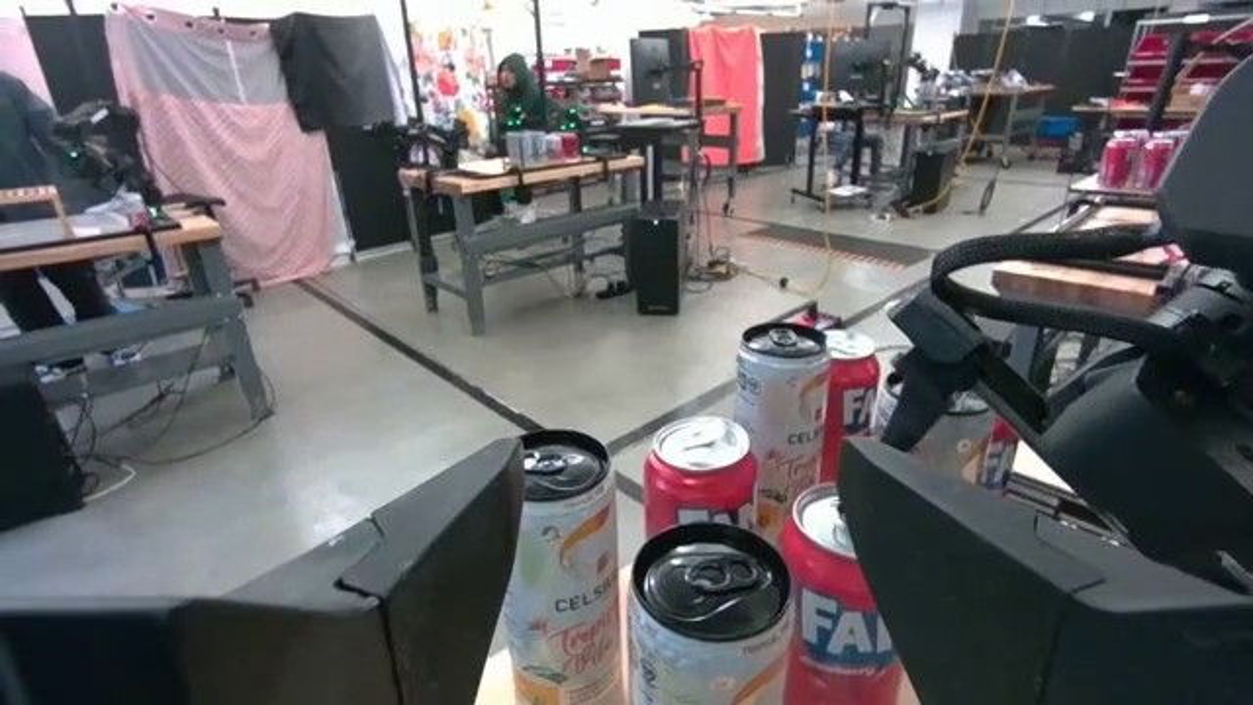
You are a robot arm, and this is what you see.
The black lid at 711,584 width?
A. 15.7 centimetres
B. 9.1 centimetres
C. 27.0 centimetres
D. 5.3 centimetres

D

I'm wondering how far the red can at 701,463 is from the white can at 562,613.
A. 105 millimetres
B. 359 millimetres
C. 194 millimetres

A

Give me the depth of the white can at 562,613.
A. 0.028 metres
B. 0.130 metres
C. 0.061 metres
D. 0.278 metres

D

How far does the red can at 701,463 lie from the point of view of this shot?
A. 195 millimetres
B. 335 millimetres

B

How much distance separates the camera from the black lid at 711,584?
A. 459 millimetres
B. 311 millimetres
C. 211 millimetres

C

